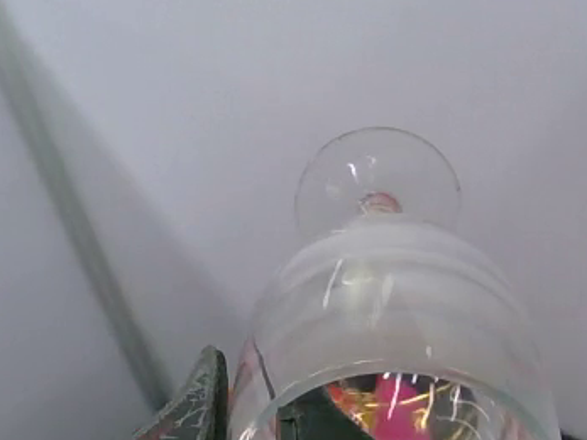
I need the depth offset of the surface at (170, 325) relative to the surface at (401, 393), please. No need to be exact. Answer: 87 centimetres
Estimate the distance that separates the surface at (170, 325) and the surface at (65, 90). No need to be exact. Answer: 38 centimetres
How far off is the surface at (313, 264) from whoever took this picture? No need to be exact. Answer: 15 centimetres
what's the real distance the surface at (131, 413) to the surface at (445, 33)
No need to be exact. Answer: 75 centimetres
